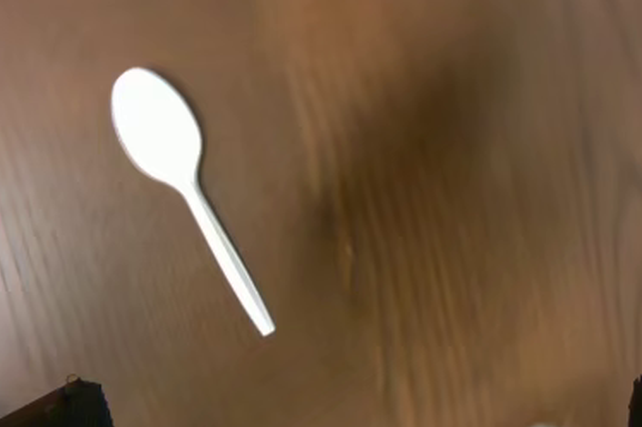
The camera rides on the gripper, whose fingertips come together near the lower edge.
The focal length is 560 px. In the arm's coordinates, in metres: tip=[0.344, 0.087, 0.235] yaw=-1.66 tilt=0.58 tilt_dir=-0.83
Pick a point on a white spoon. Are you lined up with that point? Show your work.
White spoon: pixel (150, 112)
Going straight down, the gripper lands at: (188, 255)
Offset right in the image: about -0.020 m
Offset up in the image: about 0.082 m
Image right, in the arm's axes = (cos(yaw), sin(yaw)) = (cos(-1.66), sin(-1.66)) = (-0.089, -0.996)
Image up, in the arm's axes = (-sin(yaw), cos(yaw)) = (0.996, -0.089)
Move = offset right * image right + offset up * image up = -0.020 * (-0.089, -0.996) + 0.082 * (0.996, -0.089) = (0.083, 0.013) m
Goal = tip + move = (0.344, 0.087) + (0.083, 0.013) = (0.427, 0.100) m
Length of the move = sqrt(0.083^2 + 0.013^2) = 0.084 m
Lined up (within 0.02 m)? 0.084 >= 0.02, so no
